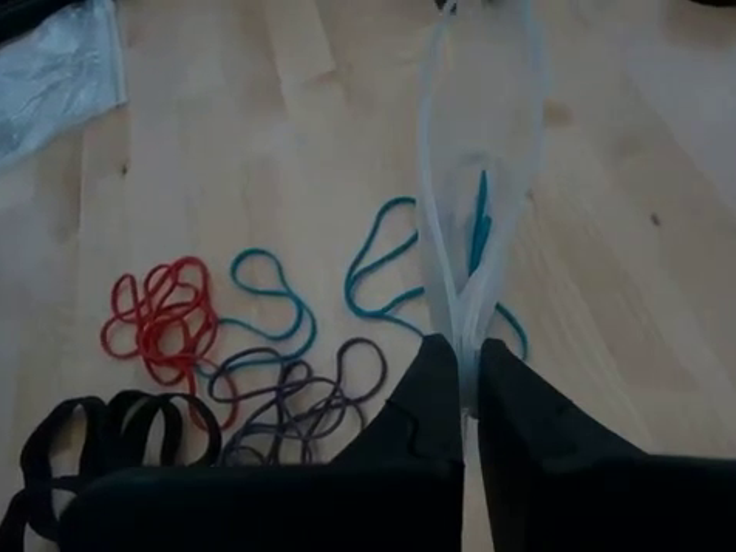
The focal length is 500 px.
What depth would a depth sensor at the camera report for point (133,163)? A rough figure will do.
~40 centimeters
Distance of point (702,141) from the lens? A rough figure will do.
~26 centimeters
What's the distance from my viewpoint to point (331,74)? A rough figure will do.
~37 centimeters
